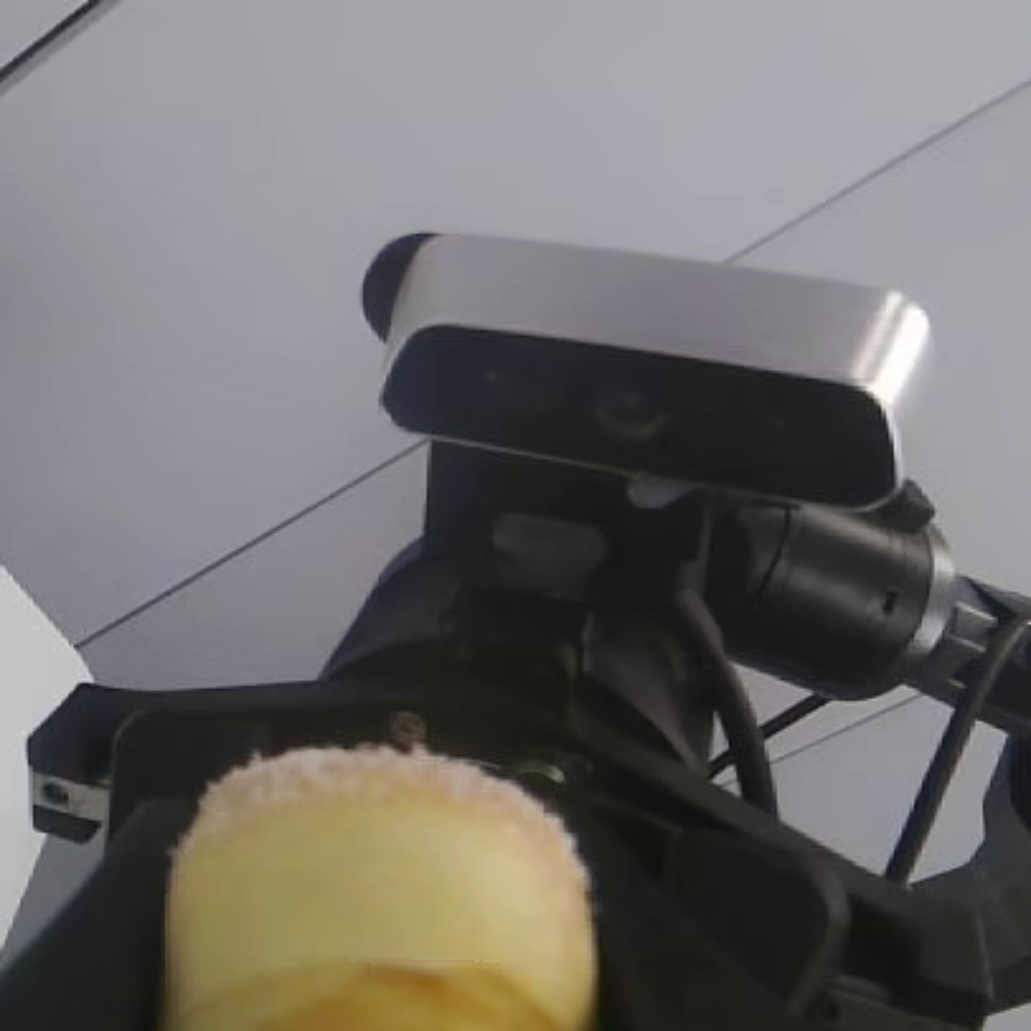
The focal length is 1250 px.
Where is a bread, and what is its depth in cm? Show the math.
Location: (379, 966)
Edges: (166, 982), (595, 982)
Apparent size = 595 - 166 = 429 px
Actual size ≈ 2.9 cm
Distance from the camera = focal length × actual size / apparent size = 1250 × 2.9 / 429 = 8.4 cm
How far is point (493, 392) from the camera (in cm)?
19.4
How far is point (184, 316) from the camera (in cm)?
82.4
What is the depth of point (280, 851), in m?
0.09
